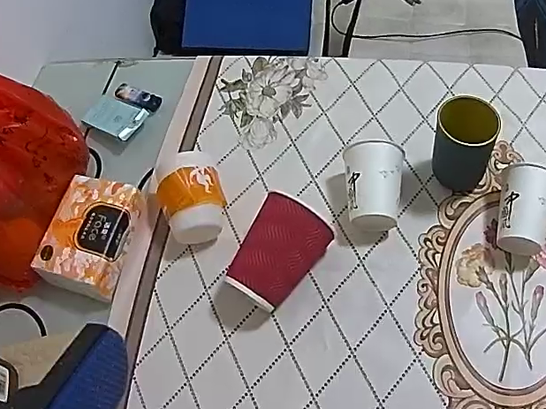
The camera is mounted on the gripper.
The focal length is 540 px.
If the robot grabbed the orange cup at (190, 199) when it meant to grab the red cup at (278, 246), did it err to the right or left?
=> Left.
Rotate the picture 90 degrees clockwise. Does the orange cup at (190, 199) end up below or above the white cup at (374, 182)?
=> Above.
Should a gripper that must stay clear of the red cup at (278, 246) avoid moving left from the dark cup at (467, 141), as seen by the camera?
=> Yes.
